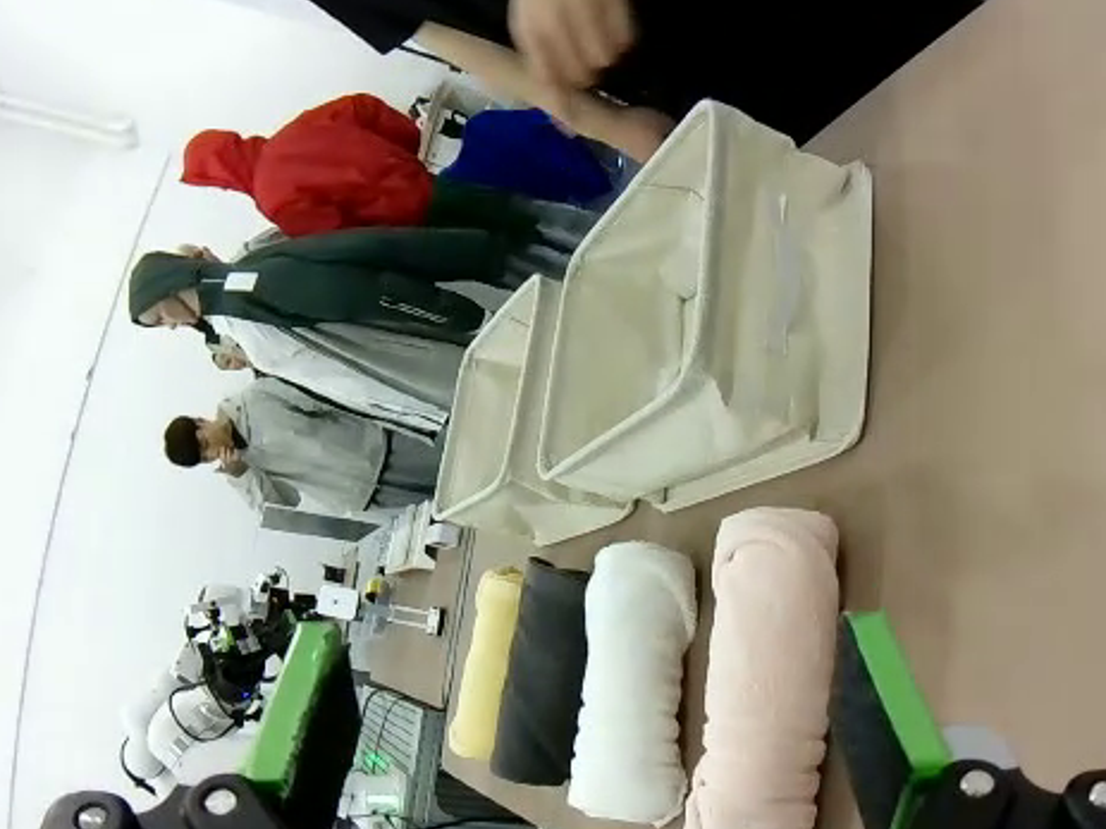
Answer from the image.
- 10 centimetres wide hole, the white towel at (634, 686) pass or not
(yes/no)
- Yes
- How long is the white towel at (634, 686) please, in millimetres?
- It's 206 millimetres long.
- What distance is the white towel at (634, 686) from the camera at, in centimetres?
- The depth is 61 centimetres.
